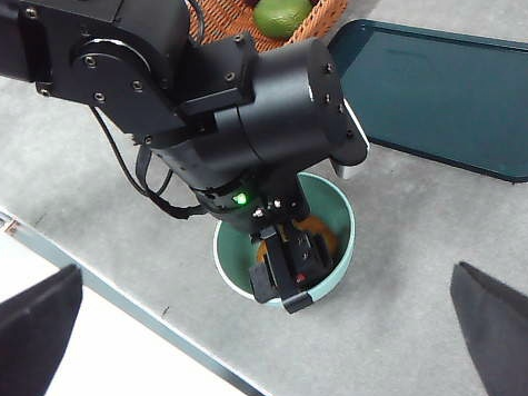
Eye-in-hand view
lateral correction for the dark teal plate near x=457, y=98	Right.
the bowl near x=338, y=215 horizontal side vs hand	Right.
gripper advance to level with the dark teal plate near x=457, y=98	0.385 m.
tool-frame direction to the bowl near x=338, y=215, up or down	Down.
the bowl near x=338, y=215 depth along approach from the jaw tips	0.273 m.
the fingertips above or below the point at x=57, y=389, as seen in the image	Above.
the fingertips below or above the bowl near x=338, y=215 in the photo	Below.
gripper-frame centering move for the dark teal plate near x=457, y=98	Right: 0.190 m, down: 0.053 m.
